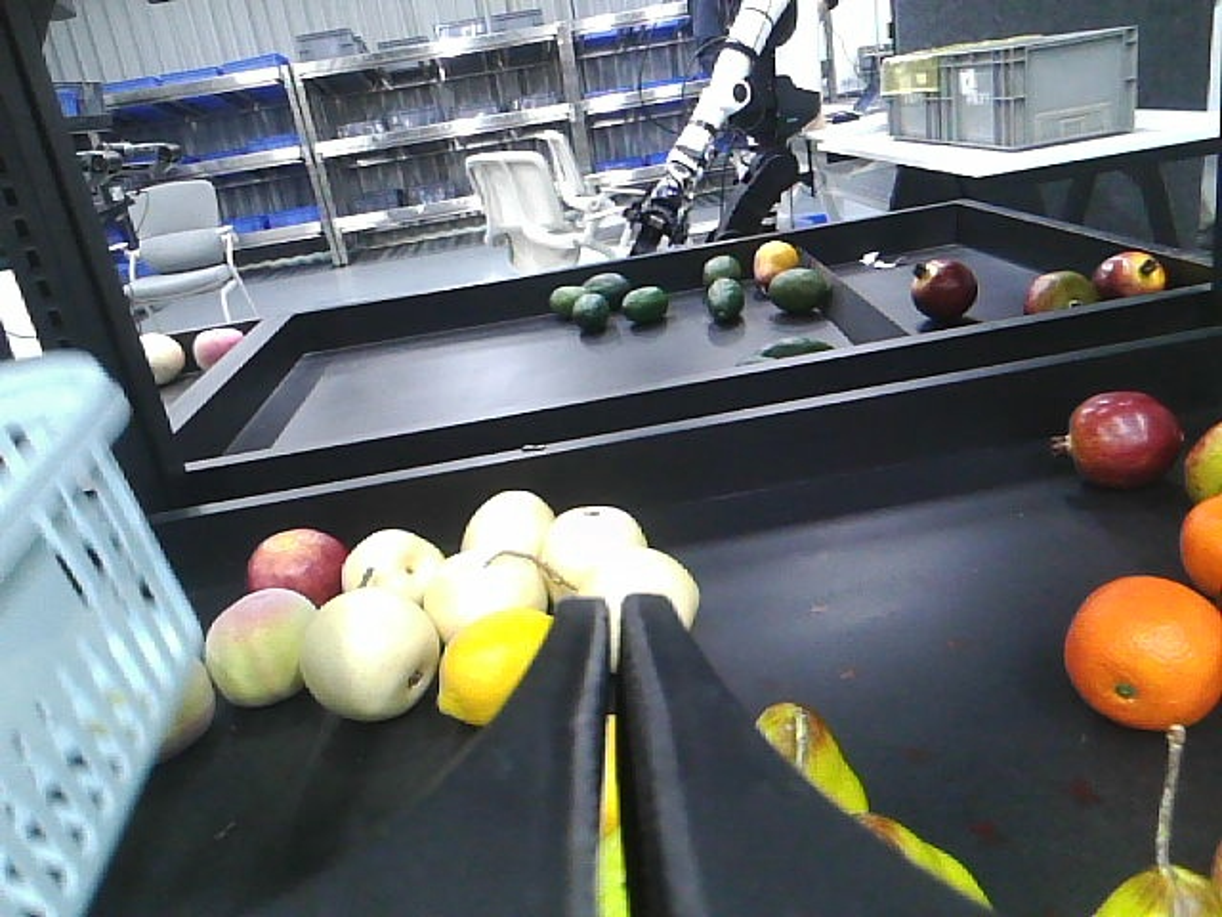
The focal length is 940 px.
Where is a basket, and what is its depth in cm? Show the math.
Pixel: (100, 629)
Edges: (101, 371), (101, 875)
Span in the image = 875 - 371 = 504 px
True span ≈ 23.2 cm
Depth = focal length × true span / span in the image = 940 × 23.2 / 504 = 43.3 cm
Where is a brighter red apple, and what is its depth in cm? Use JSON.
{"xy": [294, 558], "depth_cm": 72.6}
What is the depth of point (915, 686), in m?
0.57
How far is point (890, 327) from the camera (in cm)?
110.4
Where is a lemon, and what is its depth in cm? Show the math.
Pixel: (489, 654)
Edges: (453, 716), (515, 608)
Span in the image = √((515 - 453)² + (716 - 608)²) = 125 px
True span ≈ 7.5 cm
Depth = focal length × true span / span in the image = 940 × 7.5 / 125 = 56.4 cm
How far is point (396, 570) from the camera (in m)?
0.69
